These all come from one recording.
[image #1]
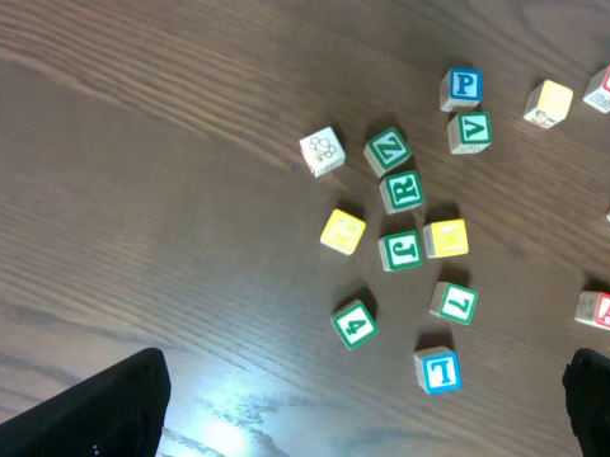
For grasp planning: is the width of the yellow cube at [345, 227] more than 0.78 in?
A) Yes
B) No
A) Yes
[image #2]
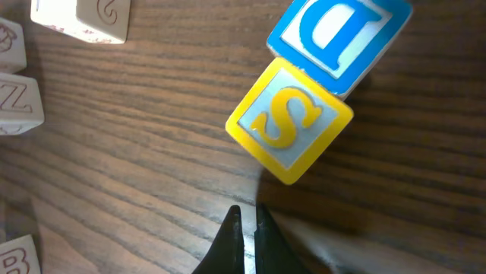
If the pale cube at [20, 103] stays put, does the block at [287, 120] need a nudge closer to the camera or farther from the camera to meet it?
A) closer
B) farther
B) farther
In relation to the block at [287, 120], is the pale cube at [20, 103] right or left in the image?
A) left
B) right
A) left
